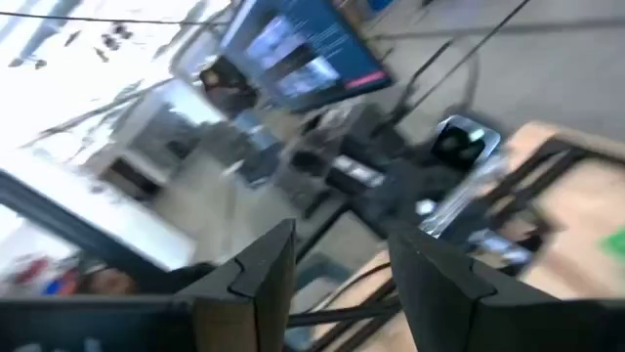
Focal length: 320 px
Out of the spot at (475, 18) and the spot at (604, 153), which one is the farther away? Answer in a sentence.
Answer: The spot at (475, 18) is deeper.
How far into the scene is the spot at (63, 24), counting from the camera? Tell me briefly.
Answer: Roughly 2934 mm from the viewpoint.
At what distance from the camera does the spot at (174, 192) appear? Tell me briefly.
Answer: 3987 mm from the camera.
Guess how far the spot at (313, 103) is from the lens. Tell me briefly.
Answer: Approximately 1155 mm.
distance the spot at (238, 47) and the spot at (313, 103)
Tell me briefly.
Answer: Somewhere around 334 mm.
What's the camera's distance to the spot at (257, 251)? Answer in a sentence.
Answer: It's about 79 mm away.
Depth to the spot at (238, 47), please. Answer in a sentence.
Answer: That's 1133 mm.
